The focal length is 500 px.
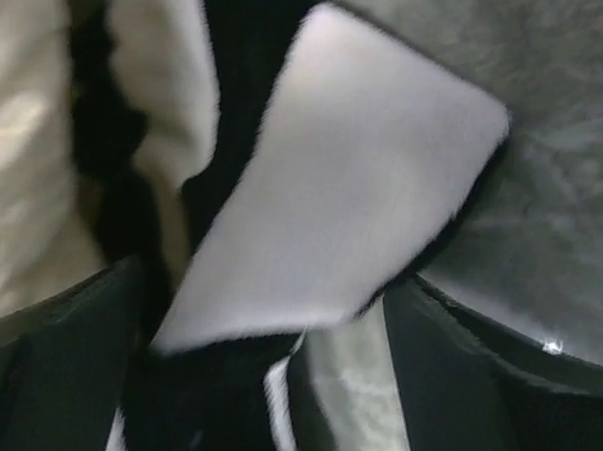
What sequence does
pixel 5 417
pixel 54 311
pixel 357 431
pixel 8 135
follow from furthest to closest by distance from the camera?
1. pixel 357 431
2. pixel 8 135
3. pixel 54 311
4. pixel 5 417

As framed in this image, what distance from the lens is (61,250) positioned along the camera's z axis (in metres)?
0.148

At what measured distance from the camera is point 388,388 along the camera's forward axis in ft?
0.601

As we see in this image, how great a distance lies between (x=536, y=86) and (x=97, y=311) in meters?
0.114

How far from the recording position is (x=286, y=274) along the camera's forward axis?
0.137 meters

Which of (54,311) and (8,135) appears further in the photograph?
(8,135)

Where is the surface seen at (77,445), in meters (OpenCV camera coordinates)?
(-0.047, 0.046, 0.103)

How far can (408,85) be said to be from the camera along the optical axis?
0.425 ft

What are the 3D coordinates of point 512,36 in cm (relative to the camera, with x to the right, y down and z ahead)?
(4.9, -4.4, 11.6)

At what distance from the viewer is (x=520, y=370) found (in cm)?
7.4

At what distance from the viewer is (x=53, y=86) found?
0.134 m

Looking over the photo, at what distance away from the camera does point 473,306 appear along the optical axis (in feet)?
0.485

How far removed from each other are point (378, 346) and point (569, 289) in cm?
7.1

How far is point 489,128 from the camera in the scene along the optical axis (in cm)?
12.4

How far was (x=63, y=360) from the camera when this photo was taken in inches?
3.73

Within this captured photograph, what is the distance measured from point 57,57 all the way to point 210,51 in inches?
2.01

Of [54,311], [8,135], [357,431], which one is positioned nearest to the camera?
[54,311]

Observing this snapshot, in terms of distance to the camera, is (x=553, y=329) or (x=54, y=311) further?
(x=553, y=329)

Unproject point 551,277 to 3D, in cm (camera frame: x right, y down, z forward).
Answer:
(6.4, 1.3, 13.0)

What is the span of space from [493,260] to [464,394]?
0.062 meters

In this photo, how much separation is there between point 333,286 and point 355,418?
0.092 m

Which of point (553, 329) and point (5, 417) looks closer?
point (5, 417)

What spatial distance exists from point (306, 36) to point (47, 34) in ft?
0.235
